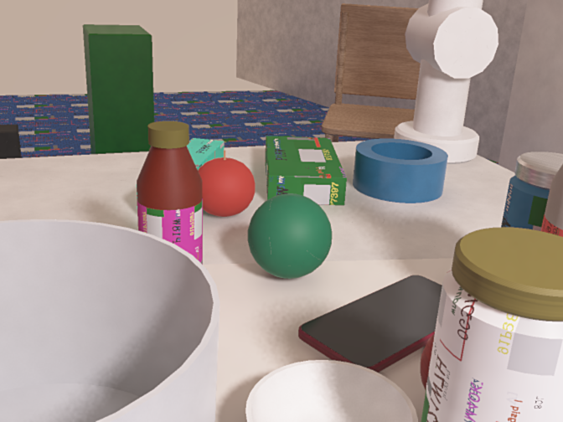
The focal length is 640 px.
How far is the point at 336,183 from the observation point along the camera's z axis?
731mm

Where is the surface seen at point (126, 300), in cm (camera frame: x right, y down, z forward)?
(-9.2, 5.3, 38.3)

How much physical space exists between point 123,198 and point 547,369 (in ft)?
1.811

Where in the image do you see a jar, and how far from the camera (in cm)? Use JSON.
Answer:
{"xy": [519, 329], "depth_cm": 26.5}

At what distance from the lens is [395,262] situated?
0.607 m

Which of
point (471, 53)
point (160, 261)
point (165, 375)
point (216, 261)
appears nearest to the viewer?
point (160, 261)

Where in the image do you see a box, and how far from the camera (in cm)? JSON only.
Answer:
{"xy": [304, 169], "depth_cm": 75.0}

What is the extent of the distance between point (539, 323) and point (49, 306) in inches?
11.02

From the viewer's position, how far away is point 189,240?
0.494 meters

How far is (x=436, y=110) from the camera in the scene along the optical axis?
2.991 ft

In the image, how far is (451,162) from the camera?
913 millimetres

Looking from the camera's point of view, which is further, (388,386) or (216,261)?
(216,261)

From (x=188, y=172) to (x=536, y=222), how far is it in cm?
26.2

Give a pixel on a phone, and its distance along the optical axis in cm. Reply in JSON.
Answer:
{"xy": [378, 325], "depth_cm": 48.5}

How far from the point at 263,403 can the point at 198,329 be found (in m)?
0.070

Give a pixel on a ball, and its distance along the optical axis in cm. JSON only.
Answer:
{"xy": [289, 235], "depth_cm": 52.5}

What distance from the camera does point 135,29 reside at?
80.49 inches

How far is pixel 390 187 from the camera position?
75.5 cm

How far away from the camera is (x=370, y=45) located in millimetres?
2508

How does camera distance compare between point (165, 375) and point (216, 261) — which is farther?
point (216, 261)

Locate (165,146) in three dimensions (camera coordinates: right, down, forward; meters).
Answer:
(-0.085, -0.047, 0.469)
